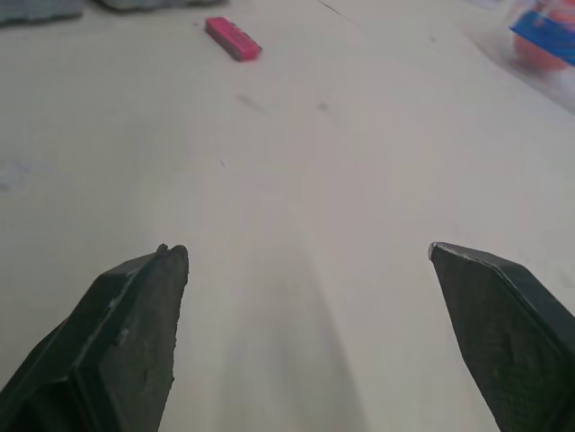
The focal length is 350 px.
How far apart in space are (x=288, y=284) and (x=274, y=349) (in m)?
0.026

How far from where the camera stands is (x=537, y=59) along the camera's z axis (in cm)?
36.2

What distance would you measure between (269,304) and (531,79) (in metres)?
0.360

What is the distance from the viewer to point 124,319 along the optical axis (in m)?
0.061

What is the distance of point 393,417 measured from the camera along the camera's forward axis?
112 mm

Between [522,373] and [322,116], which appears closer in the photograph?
[522,373]

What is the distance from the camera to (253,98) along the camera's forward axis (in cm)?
21.2

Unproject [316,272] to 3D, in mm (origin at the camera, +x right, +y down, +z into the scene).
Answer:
(11, 22, 144)

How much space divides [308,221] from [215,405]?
0.269ft

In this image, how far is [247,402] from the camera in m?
0.109

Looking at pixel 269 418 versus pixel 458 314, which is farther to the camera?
pixel 269 418

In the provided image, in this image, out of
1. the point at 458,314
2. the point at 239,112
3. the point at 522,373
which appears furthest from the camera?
the point at 239,112

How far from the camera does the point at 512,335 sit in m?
0.066

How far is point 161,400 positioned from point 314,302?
2.87 inches

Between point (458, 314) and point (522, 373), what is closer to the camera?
point (522, 373)

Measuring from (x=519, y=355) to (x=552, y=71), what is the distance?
0.415m

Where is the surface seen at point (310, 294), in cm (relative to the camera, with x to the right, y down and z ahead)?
(0.8, 3.0, 13.8)

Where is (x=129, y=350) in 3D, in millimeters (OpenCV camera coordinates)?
(-28, 23, 61)

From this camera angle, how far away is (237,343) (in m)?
0.119

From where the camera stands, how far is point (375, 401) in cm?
11.5

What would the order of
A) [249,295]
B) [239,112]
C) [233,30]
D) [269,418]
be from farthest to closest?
[233,30] → [239,112] → [249,295] → [269,418]

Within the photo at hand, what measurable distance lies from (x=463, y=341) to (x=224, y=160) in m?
0.125

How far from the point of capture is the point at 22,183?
0.138 m
